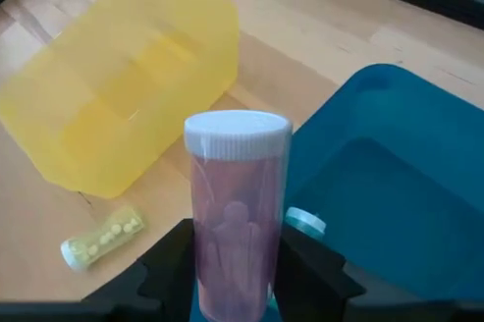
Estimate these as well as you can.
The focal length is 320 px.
1. How far do I need to slide sideways to line up with the pale teal cap seen at (306,221) in meters? Just the number. Count right as positive.
0.055
2. What lateral correction lines the TCP up with the pink translucent medicine bottle seen at (237,211) in meters? Just the number. Count right as positive.
-0.003
3. I'd like the distance from the camera to the pale teal cap seen at (306,221). Give it in meters. Just the number.
0.208
4. Per the end effector's camera, does it need to go up or down to point at the pink translucent medicine bottle seen at (237,211)?
up
